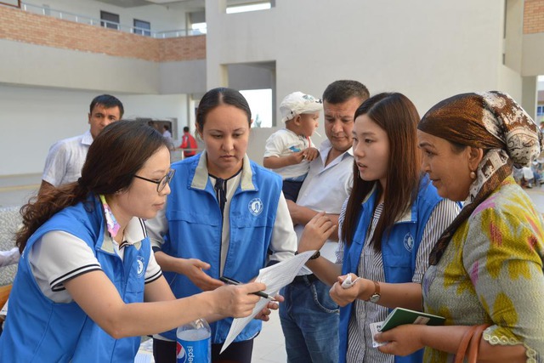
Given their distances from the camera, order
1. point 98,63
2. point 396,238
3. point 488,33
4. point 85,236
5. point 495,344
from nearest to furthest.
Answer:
point 495,344
point 85,236
point 396,238
point 488,33
point 98,63

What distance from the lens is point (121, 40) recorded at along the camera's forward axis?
1630 centimetres

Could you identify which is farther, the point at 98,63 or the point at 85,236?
the point at 98,63

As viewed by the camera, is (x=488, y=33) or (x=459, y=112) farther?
(x=488, y=33)

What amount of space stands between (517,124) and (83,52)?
632 inches

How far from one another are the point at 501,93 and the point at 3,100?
16313 millimetres

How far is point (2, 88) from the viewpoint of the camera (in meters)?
14.7

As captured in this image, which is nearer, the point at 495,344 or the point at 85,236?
the point at 495,344

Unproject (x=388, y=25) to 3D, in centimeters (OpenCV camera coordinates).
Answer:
(258, -348, 1062)

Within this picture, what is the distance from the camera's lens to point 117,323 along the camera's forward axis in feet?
4.12

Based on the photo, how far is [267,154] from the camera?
310cm

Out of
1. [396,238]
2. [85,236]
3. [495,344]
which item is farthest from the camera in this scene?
[396,238]

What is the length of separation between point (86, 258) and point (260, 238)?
2.47 ft

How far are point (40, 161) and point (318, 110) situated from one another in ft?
50.6

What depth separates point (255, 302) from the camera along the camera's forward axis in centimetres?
138

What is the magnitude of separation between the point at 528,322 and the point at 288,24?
37.7ft

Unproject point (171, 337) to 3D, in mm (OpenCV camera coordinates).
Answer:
(-385, 594, 1823)

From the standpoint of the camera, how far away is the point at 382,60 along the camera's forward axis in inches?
423

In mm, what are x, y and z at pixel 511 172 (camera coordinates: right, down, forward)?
(613, -22, 1222)

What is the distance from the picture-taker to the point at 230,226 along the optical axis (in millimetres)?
1815

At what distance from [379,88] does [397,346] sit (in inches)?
396

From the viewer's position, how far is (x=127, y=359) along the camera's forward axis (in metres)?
1.48

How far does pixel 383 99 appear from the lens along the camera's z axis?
1.64m
